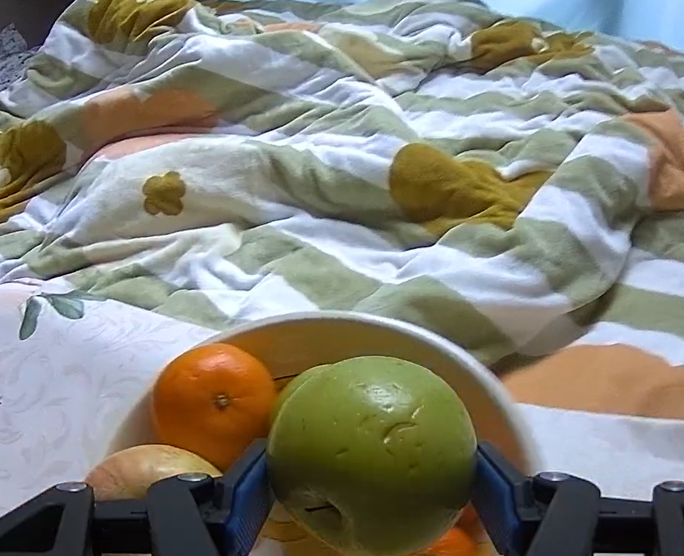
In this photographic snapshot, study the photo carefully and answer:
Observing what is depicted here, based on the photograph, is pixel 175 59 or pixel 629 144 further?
pixel 175 59

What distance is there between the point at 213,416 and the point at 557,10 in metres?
1.286

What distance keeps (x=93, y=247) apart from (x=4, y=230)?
0.244m

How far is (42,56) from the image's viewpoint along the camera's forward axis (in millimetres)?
930

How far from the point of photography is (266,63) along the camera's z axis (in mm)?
802

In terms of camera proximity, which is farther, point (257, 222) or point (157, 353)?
point (257, 222)

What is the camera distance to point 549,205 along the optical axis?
0.528m

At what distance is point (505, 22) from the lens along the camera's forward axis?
958 mm

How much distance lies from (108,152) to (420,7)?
639mm

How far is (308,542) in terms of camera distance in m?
0.216

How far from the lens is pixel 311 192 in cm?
66.0

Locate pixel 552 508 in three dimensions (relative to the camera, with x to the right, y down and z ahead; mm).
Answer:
(36, 40, 85)

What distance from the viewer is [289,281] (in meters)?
0.574

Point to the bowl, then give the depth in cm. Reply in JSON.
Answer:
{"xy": [459, 354], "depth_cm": 23.7}

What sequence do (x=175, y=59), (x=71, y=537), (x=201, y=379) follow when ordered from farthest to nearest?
1. (x=175, y=59)
2. (x=201, y=379)
3. (x=71, y=537)

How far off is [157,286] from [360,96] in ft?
1.261

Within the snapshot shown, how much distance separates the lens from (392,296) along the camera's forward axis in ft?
1.558

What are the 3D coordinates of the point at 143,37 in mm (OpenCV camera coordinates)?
(-358, -435, 886)
